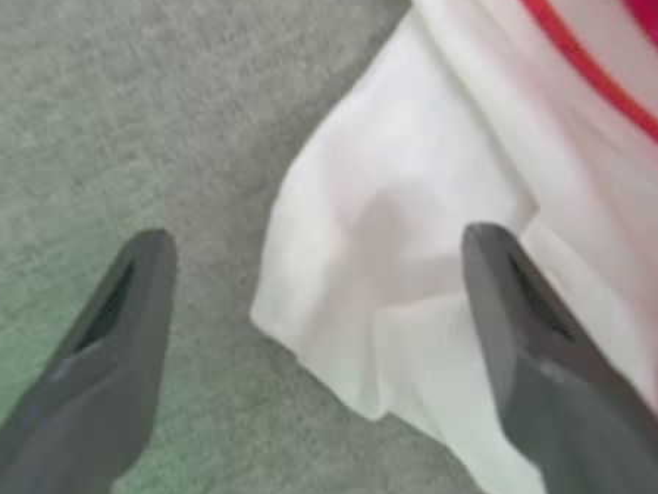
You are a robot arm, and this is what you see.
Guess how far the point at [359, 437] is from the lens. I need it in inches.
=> about 4.9 in
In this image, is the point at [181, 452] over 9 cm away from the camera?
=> yes
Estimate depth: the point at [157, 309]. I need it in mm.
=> about 89 mm
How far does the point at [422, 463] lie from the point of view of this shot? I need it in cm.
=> about 12.7 cm
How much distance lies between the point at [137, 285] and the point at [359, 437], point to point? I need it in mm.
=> about 53 mm
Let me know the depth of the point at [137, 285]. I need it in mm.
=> about 88 mm
